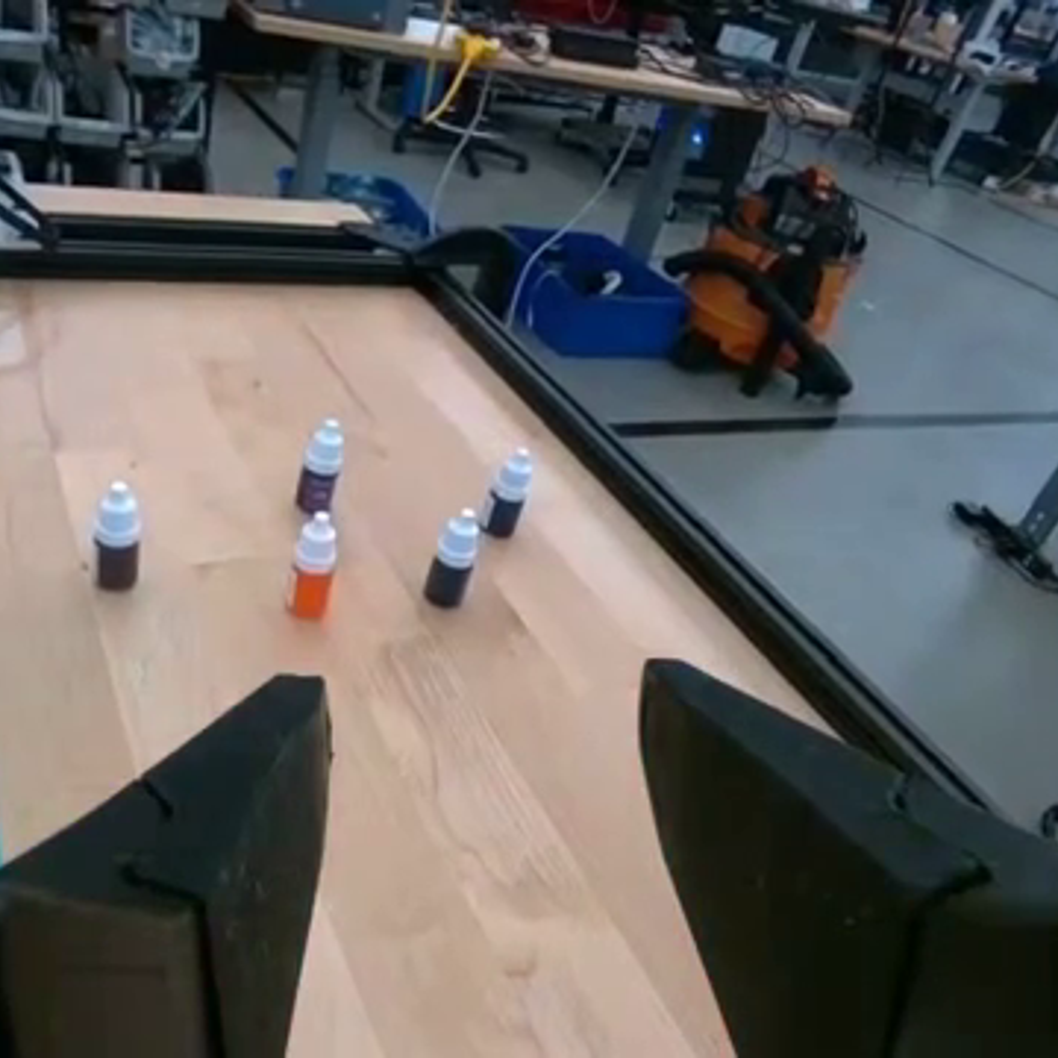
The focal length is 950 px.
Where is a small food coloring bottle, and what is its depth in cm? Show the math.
Pixel: (315, 553)
Edges: (302, 618), (324, 512)
Apparent span = √((324 - 302)² + (618 - 512)²) = 108 px
Physical span ≈ 4.8 cm
Distance = focal length × physical span / apparent span = 950 × 4.8 / 108 = 42.2 cm
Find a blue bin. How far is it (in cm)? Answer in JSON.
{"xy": [621, 324], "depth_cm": 277.2}
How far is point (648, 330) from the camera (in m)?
2.81
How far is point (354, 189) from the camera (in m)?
3.00
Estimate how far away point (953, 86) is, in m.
5.34
